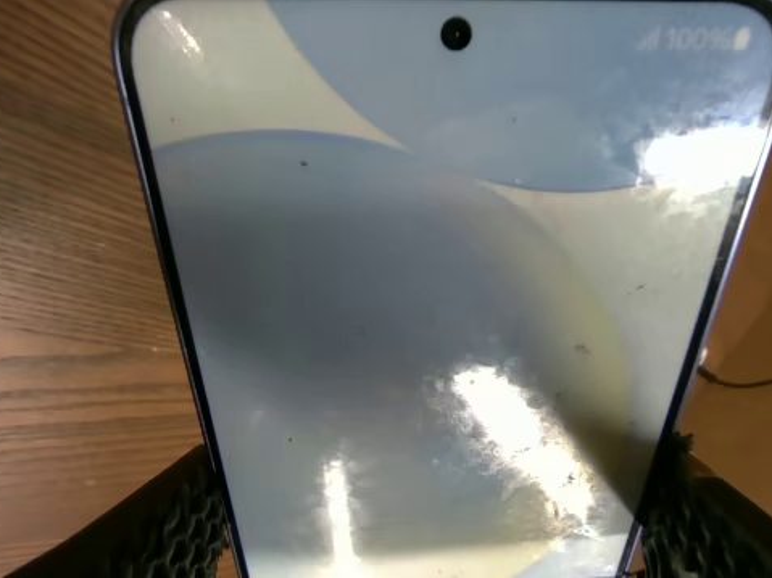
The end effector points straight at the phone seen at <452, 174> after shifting 0 inches right and 2 inches up.
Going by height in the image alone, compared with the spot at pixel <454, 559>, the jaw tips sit higher.
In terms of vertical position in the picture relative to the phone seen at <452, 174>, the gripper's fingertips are further down.
